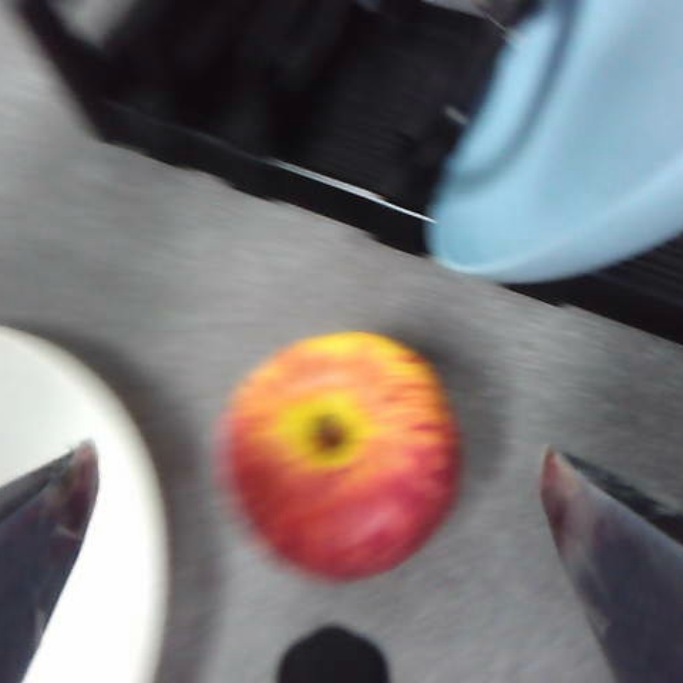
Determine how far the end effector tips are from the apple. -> ~3.5 centimeters
